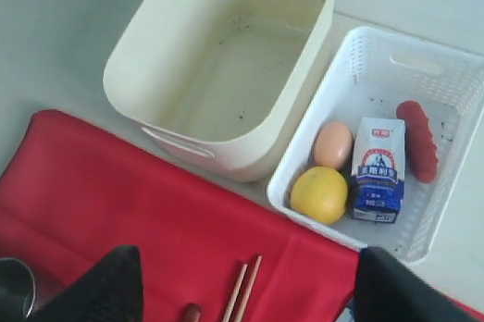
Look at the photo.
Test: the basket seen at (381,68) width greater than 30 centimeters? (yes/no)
no
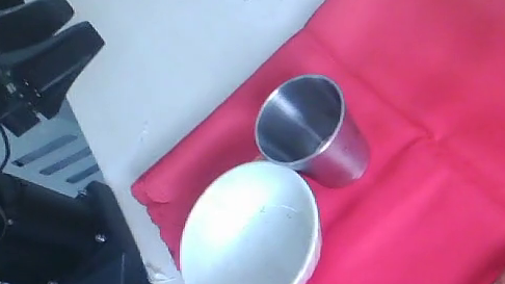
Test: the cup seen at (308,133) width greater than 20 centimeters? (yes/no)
no
